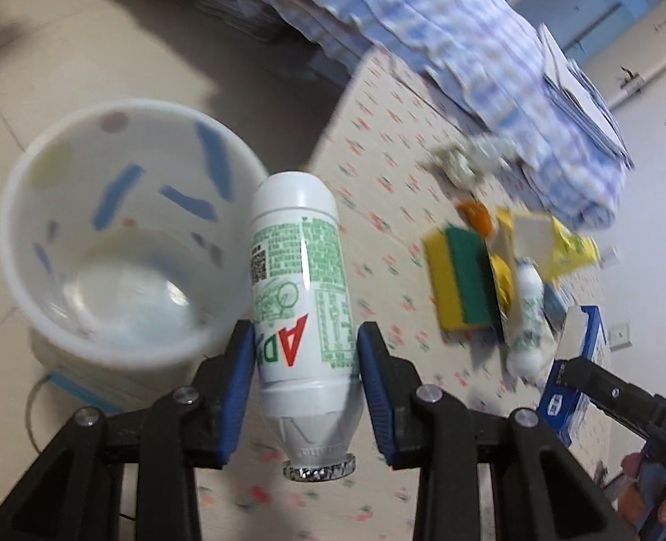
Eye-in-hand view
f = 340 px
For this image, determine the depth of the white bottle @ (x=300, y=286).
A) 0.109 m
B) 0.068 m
A
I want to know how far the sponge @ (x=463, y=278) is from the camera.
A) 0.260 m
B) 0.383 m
A
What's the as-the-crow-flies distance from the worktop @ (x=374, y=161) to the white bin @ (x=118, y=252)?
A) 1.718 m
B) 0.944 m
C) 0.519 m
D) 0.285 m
D
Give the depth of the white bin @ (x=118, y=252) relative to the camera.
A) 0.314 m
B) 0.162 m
A
